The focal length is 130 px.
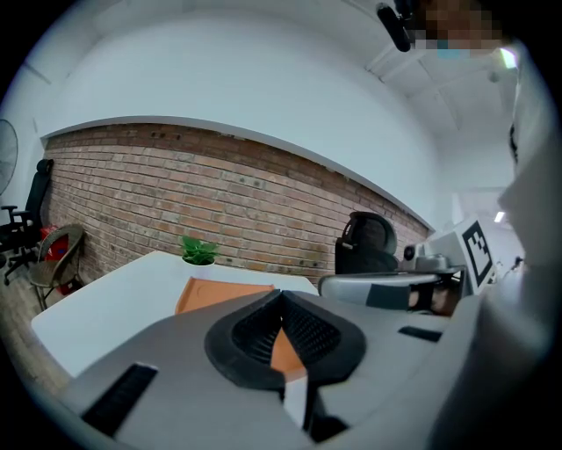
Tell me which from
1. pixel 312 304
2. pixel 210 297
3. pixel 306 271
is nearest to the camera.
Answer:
pixel 312 304

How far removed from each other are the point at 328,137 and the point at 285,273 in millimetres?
900

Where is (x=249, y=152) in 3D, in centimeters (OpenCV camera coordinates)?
(-18.4, -42.1, 71.1)

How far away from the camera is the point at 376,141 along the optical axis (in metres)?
0.81

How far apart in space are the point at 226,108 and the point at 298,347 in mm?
877

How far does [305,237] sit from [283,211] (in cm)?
22.6

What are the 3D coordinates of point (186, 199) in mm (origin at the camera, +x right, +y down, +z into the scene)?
(-529, -142, 645)

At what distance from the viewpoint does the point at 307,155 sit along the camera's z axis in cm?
71.7

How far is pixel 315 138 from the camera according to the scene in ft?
2.21

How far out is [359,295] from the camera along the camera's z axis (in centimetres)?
9.2

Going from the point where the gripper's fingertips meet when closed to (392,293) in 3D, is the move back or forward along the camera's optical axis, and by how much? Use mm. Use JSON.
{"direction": "back", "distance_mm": 31}

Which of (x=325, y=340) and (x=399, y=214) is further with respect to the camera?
(x=399, y=214)

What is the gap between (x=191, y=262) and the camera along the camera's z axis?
35.1 cm

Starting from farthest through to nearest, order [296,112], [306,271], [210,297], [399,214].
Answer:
[399,214] > [306,271] > [296,112] > [210,297]

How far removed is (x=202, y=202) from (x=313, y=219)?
68.4cm

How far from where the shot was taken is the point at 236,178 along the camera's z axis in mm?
708

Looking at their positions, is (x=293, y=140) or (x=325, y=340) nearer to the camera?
(x=325, y=340)

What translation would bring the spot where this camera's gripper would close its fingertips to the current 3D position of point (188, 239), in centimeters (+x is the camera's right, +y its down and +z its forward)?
(-32.8, -0.2, 29.2)

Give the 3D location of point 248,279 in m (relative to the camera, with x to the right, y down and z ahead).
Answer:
(-0.144, 0.241, 0.543)

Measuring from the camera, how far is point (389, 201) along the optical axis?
1070mm

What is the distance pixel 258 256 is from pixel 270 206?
0.30m

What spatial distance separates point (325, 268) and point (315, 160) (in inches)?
29.28

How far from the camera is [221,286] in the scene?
326 millimetres

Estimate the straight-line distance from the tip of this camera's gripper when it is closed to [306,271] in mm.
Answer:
834

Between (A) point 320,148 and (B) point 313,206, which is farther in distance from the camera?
(B) point 313,206

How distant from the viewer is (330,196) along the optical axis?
0.88 meters

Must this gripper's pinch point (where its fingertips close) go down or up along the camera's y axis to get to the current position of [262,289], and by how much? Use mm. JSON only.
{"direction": "down", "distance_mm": 139}
